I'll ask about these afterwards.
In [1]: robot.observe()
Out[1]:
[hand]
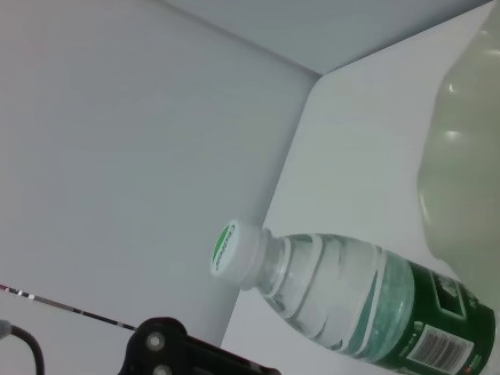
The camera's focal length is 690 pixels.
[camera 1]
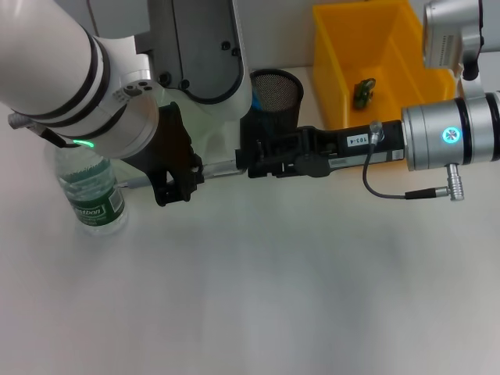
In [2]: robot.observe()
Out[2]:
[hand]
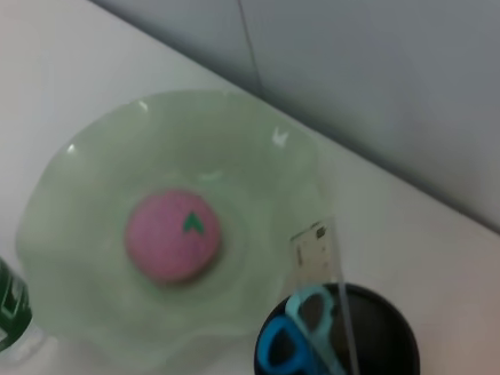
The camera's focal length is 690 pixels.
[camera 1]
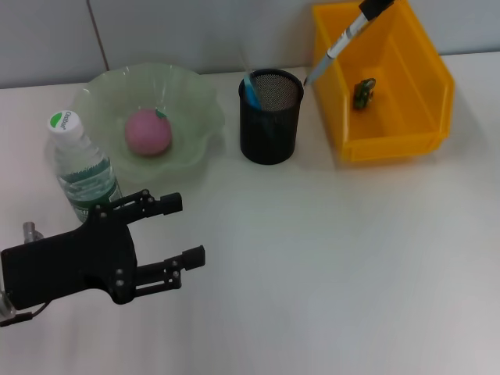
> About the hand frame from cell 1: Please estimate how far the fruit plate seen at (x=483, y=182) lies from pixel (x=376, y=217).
0.166 m
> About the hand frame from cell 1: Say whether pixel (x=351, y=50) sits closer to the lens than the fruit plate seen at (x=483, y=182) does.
No
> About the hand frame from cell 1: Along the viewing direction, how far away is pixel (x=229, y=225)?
0.351 m
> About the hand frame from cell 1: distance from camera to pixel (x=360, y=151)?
0.659 m
